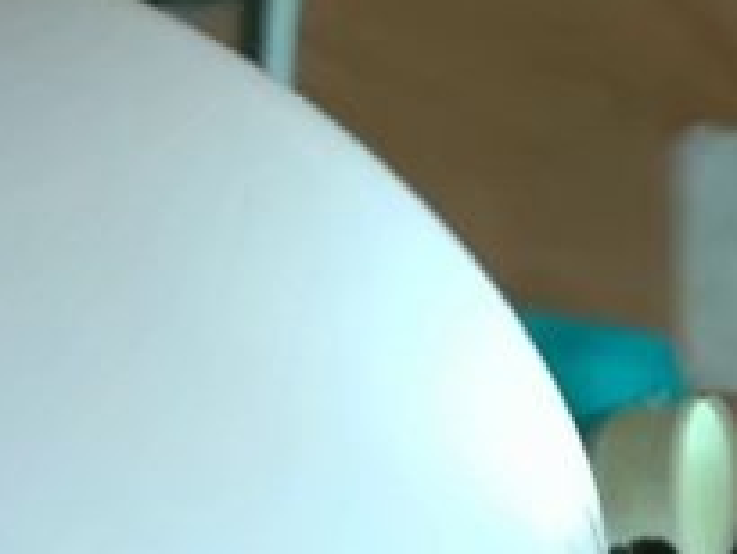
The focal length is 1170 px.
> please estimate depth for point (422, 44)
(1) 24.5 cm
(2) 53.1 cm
(2)
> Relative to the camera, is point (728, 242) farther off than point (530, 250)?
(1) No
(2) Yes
(2)
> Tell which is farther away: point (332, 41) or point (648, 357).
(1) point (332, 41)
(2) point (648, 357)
(2)
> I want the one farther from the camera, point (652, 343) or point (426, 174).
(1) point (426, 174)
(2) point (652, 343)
(2)
